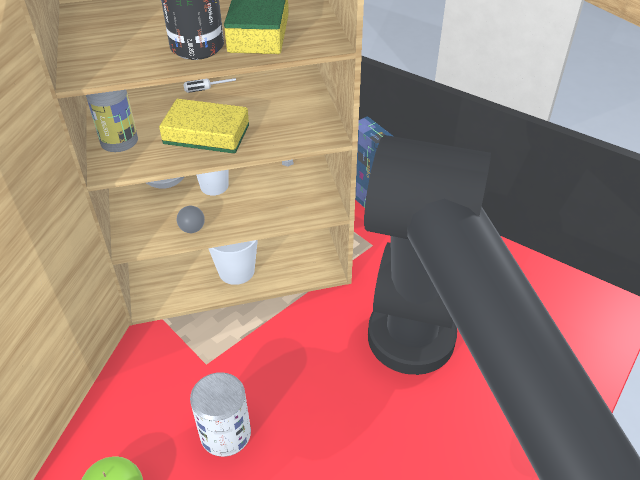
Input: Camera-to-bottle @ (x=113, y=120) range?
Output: 0.933 metres
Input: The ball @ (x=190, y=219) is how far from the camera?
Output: 1.037 metres
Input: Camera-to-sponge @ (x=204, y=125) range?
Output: 0.961 metres
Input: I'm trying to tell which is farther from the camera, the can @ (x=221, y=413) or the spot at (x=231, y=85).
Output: the spot at (x=231, y=85)
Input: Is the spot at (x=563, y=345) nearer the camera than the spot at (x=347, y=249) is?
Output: yep
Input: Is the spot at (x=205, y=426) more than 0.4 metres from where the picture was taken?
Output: yep
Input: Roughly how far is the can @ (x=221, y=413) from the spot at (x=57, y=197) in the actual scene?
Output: 0.349 metres
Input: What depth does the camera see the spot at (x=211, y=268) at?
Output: 1.216 metres
